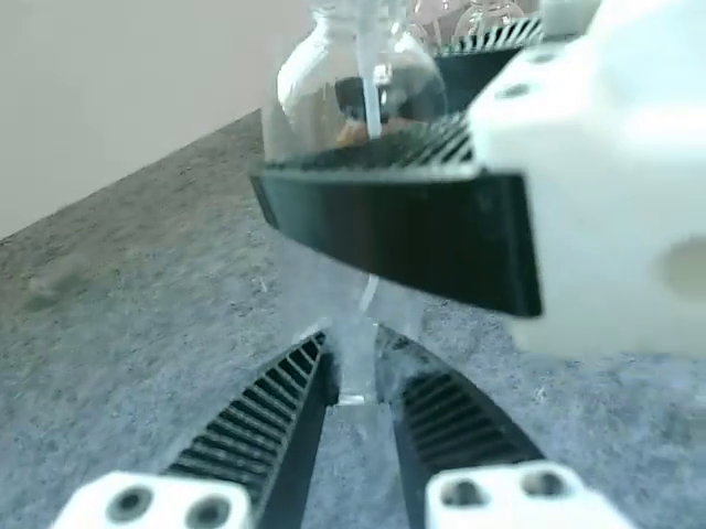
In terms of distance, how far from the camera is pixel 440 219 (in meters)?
0.07

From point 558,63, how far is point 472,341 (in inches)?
7.49

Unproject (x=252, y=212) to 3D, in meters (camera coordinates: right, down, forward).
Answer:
(-0.073, -0.037, 0.359)

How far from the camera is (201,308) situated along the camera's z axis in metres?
0.30

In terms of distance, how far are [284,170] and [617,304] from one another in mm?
60

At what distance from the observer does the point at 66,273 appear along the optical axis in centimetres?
35.4

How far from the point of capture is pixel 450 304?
258 millimetres

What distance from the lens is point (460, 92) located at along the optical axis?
118 millimetres

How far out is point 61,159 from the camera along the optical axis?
1.350 ft

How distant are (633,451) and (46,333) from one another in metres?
0.32

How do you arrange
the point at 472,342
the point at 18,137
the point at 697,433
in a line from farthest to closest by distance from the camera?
the point at 18,137 → the point at 472,342 → the point at 697,433

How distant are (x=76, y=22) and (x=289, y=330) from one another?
0.30 m

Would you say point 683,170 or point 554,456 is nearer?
point 683,170

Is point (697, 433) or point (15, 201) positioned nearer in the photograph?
point (697, 433)

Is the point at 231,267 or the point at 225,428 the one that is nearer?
the point at 225,428

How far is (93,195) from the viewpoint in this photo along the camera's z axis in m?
0.43

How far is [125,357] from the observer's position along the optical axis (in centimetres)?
28.3

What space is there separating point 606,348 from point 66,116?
1.456 ft

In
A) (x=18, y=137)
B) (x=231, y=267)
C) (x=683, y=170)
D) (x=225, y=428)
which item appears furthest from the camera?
(x=18, y=137)

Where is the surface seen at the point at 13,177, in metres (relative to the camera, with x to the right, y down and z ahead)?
(-0.270, -0.068, 0.398)

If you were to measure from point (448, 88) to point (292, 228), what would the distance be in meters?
0.06

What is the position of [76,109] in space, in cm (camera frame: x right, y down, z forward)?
(-22.2, -12.4, 40.2)

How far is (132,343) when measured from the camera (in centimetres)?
28.9
